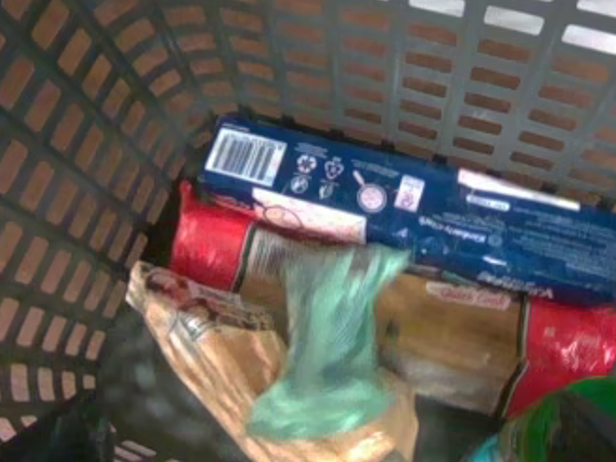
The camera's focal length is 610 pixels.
Please tell me how far I should go up or down in the gripper's own frame to center on the green-lidded jar near (521, 453).
Down 165 millimeters
Should you shift left or right to be lined up with the green-lidded jar near (521, 453)?
Right
fingertips to the green-lidded jar near (521, 453), forward component along the gripper's pointing direction only?
Roughly 146 millimeters
